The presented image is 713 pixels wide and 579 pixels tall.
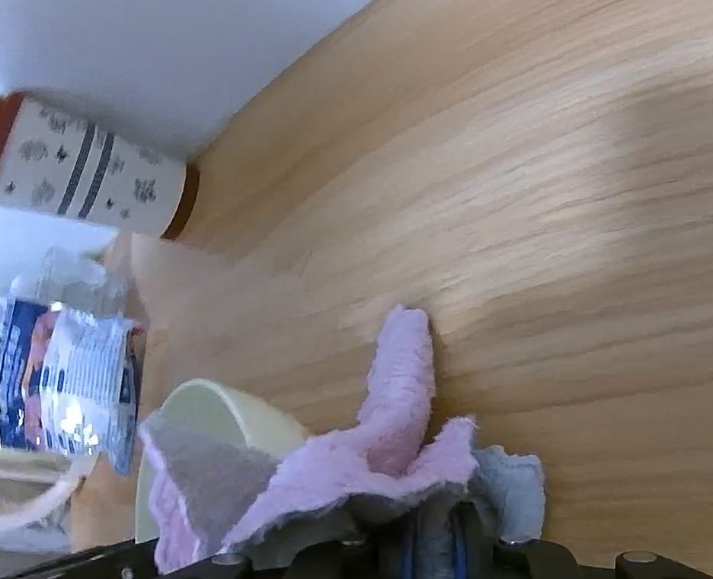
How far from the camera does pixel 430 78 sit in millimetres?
226

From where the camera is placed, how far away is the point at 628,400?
12.4 cm

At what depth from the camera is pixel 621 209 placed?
0.139 m

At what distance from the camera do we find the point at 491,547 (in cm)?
9.4

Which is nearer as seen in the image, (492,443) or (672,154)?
(672,154)

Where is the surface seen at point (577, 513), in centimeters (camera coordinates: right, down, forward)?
(5.4, 5.5, 12.5)

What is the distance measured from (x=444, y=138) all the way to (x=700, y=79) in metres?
0.098

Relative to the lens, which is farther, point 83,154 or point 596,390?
point 83,154

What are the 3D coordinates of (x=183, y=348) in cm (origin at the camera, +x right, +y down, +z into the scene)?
(-11.5, 3.6, 36.5)

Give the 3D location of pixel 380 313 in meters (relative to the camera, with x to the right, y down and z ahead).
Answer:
(0.009, 0.009, 0.209)

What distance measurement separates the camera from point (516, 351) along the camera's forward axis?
15.5 centimetres

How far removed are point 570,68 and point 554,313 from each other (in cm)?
8.4

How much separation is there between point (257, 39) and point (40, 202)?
184 millimetres

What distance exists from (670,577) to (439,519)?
0.052m

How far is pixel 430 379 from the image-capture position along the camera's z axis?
16.5 centimetres

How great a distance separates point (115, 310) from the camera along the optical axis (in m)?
0.485

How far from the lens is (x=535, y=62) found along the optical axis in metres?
0.180

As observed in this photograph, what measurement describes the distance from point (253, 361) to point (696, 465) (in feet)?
0.711

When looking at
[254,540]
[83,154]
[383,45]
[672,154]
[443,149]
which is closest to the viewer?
[254,540]

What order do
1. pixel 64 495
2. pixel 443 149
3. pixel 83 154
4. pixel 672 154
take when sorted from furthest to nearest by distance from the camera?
pixel 64 495, pixel 83 154, pixel 443 149, pixel 672 154

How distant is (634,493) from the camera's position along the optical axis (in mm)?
115

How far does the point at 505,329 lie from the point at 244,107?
30.6 centimetres

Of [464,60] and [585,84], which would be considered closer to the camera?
[585,84]
